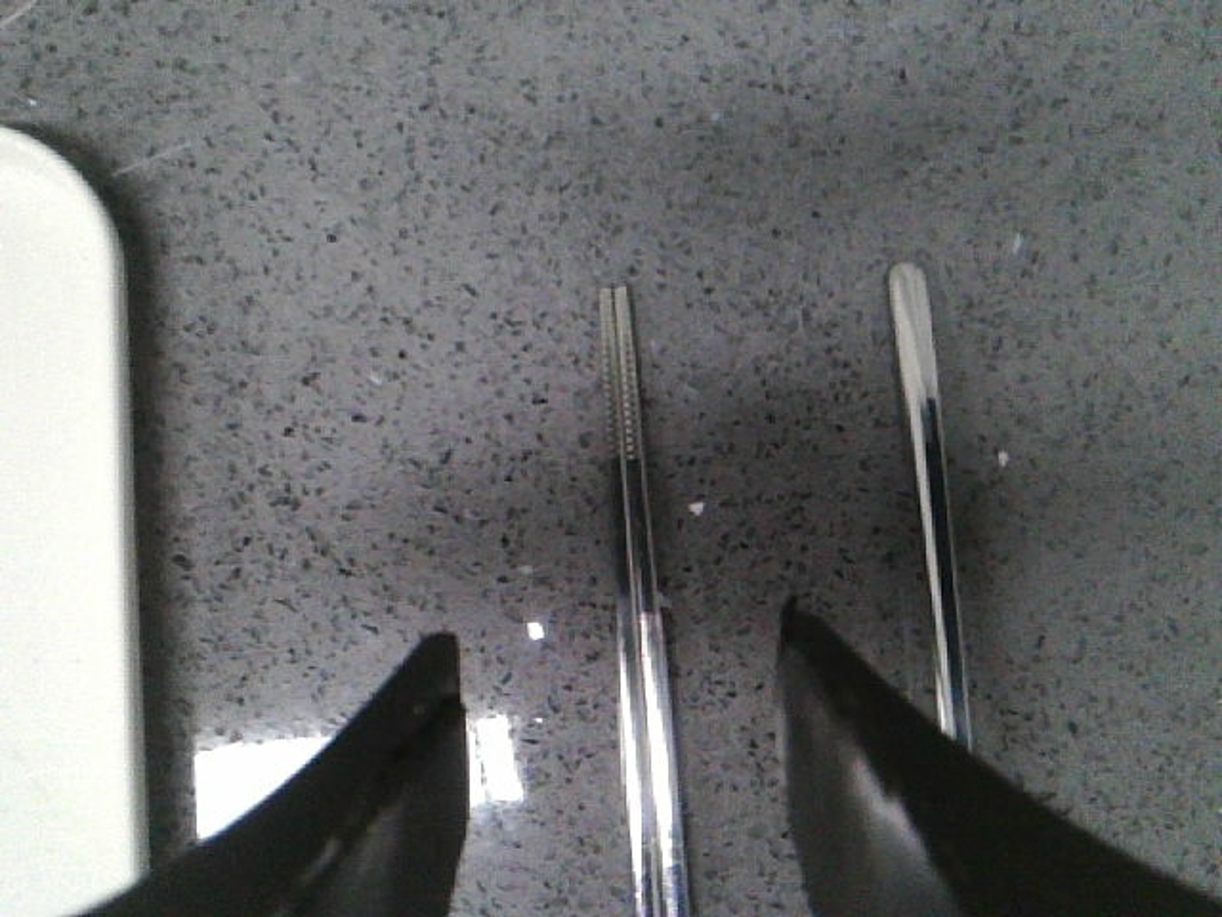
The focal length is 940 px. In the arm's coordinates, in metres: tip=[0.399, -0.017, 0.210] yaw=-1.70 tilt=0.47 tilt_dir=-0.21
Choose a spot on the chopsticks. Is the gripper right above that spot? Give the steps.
Chopsticks: pixel (642, 631)
Going straight down, the gripper lands at: (609, 623)
Gap right in the image ~ 0.007 m
Gap up in the image ~ -0.001 m
Image right, in the arm's axes = (cos(yaw), sin(yaw)) = (cos(-1.70), sin(-1.70)) = (-0.129, -0.992)
Image up, in the arm's axes = (-sin(yaw), cos(yaw)) = (0.992, -0.129)
Move = gap right * image right + gap up * image up = 0.007 * (-0.129, -0.992) + (-0.001) * (0.992, -0.129) = (-0.002, -0.007) m
New position = tip + move = (0.399, -0.017) + (-0.002, -0.007) = (0.397, -0.024) m
Distance to move = sqrt((-0.002)**2 + (-0.007)**2) = 0.007 m
Lined up (within 0.02 m)? 0.007 < 0.02, so yes
